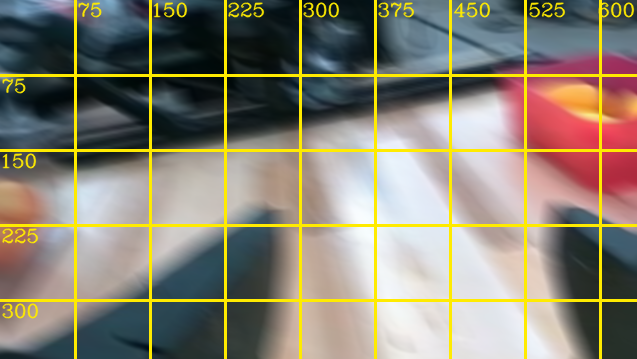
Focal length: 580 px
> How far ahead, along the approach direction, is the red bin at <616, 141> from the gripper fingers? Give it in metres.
0.336 m
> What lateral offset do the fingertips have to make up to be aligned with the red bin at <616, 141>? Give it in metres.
right: 0.187 m
